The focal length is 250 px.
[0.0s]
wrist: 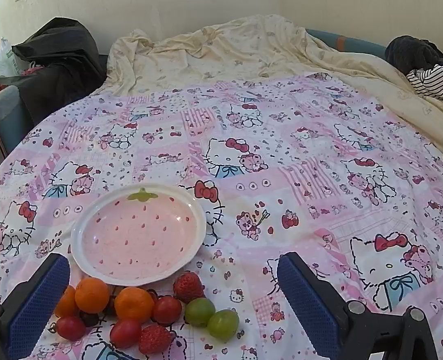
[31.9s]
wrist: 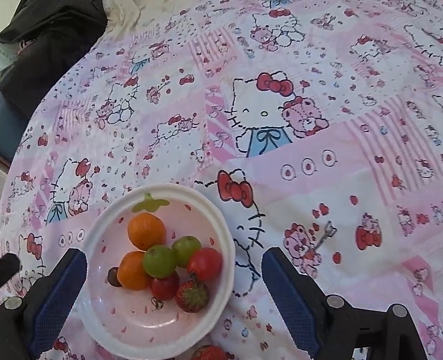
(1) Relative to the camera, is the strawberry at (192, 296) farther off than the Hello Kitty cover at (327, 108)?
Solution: no
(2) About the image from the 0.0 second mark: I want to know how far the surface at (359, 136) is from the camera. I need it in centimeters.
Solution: 54.5cm
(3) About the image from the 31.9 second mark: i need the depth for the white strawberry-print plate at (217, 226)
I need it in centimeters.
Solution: 24.5cm
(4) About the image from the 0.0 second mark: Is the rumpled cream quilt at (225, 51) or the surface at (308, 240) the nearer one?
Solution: the surface at (308, 240)
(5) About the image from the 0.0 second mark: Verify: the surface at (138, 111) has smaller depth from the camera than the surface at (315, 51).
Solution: yes
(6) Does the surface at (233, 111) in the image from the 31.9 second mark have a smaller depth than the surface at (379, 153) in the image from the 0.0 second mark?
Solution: yes
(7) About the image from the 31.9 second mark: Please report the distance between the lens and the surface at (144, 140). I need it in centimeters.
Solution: 35.8cm
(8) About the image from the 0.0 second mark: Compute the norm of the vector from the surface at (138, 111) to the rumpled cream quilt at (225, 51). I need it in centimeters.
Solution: 84.0cm
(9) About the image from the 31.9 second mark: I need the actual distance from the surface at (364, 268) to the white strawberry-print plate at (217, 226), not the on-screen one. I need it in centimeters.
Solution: 14.7cm
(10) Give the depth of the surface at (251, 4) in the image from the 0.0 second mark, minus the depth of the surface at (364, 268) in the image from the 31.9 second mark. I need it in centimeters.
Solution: 129.0cm
